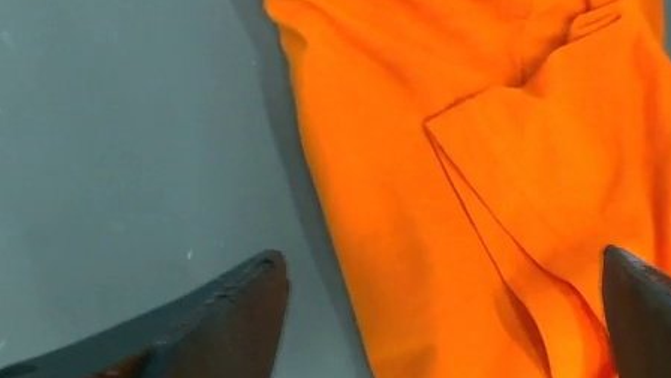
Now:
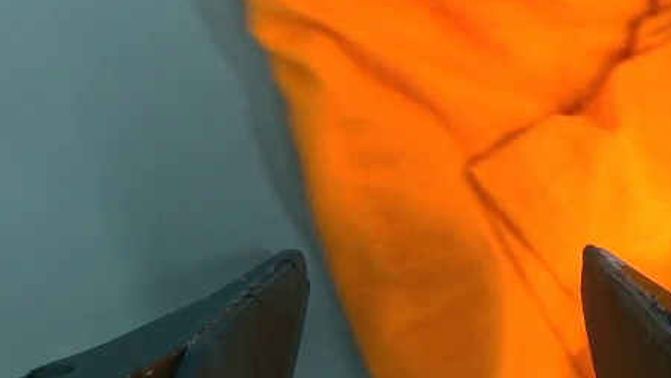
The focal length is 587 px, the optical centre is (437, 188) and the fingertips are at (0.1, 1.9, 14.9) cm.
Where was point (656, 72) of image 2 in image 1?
[583, 57]
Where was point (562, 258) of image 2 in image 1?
[498, 199]
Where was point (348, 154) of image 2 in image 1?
[330, 103]
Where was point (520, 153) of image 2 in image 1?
[467, 114]
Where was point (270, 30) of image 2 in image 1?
[278, 8]
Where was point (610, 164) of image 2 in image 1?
[541, 126]
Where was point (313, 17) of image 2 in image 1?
out of view
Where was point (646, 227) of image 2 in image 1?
[570, 179]
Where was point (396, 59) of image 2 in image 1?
[370, 35]
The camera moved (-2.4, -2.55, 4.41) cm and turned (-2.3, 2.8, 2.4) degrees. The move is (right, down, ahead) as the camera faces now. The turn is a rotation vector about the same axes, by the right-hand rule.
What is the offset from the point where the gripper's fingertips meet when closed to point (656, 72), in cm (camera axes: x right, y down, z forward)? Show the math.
Same point in image 1: (583, 57)
Lens distortion: small
Corrected for the turn = (583, 57) rotated by (2.3, -2.8, -2.4) degrees = (548, 28)
Shift in x = 548 - 656 = -108 px
Pixels from centre = 548 - 437 = 111 px
Depth = (focal length * move right - pixels from centre * move ahead) / shift = (587 * (-2.4) - 111 * 4.41) / (-108) = (-1408.8 - 489.51) / (-108) = -1898.31 / (-108) = 17.6 cm
Right of the camera = (x - centre x) * depth / focal length = (656 - 437) * 17.6 / 587 = 6.6 cm
Down from the camera = (y - centre y) * depth / focal length = (72 - 188) * 17.6 / 587 = -3.5 cm
Offset = (right, down, depth) - fingertips = (6.6, -3.5, 17.6) - (0.1, 1.9, 14.9) = (6.5, -5.4, 2.7) cm
Between the fingers? no
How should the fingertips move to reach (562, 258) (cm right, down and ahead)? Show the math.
Same point in image 1: (498, 199)
Lens distortion: small
Corrected for the turn = (498, 199) rotated by (2.3, -2.8, -2.4) degrees = (469, 173)
Shift in x = 469 - 562 = -93 px
Pixels from centre = 469 - 437 = 32 px
Depth = (focal length * move right - pixels from centre * move ahead) / shift = (587 * (-2.4) - 32 * 4.41) / (-93) = (-1408.8 - 141.12) / (-93) = -1549.92 / (-93) = 16.7 cm
Right of the camera = (x - centre x) * depth / focal length = (562 - 437) * 16.7 / 587 = 3.6 cm
Down from the camera = (y - centre y) * depth / focal length = (258 - 188) * 16.7 / 587 = 2.0 cm
Offset = (right, down, depth) - fingertips = (3.6, 2.0, 16.7) - (0.1, 1.9, 14.9) = (3.5, 0.1, 1.8) cm
Between the fingers? maybe
